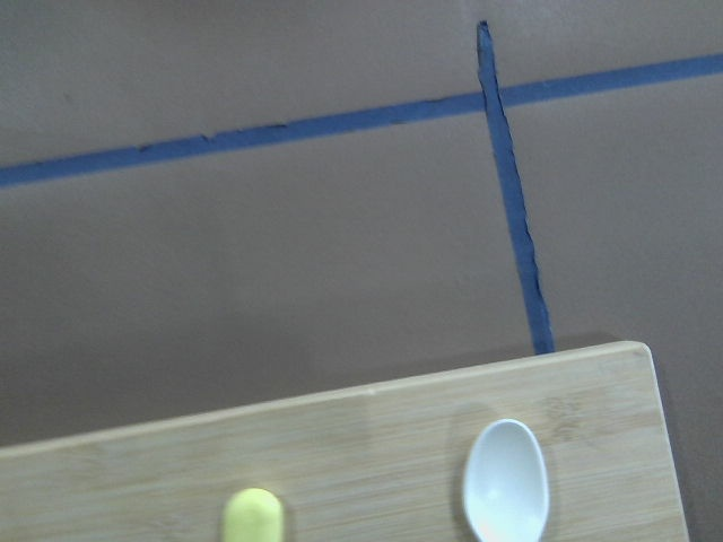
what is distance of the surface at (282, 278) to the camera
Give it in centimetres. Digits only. 23.9
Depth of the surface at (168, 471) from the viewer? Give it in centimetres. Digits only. 21.2
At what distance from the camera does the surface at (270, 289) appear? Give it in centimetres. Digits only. 23.8
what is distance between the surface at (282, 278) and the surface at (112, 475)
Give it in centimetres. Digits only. 10.6
